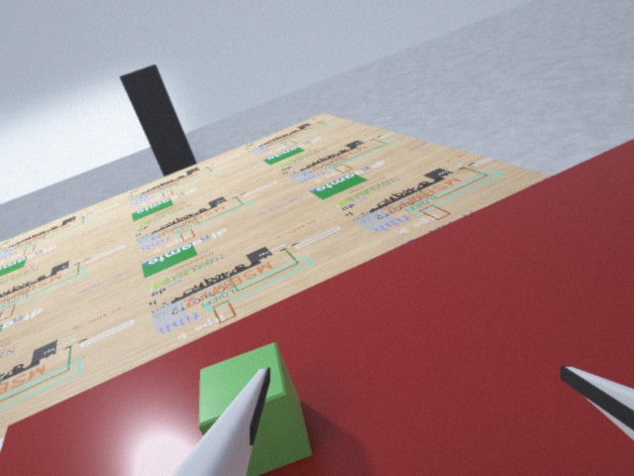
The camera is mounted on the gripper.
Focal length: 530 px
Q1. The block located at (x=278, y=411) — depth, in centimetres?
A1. 22.3 cm.

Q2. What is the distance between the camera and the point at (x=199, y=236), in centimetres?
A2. 51.8 cm.

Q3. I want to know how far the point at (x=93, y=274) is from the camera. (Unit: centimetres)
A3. 51.3 cm.

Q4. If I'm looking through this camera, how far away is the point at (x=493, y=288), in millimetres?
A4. 306 mm.

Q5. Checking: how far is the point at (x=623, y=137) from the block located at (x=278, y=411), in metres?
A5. 2.008 m.

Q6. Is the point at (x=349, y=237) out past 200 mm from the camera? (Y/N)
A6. Y.

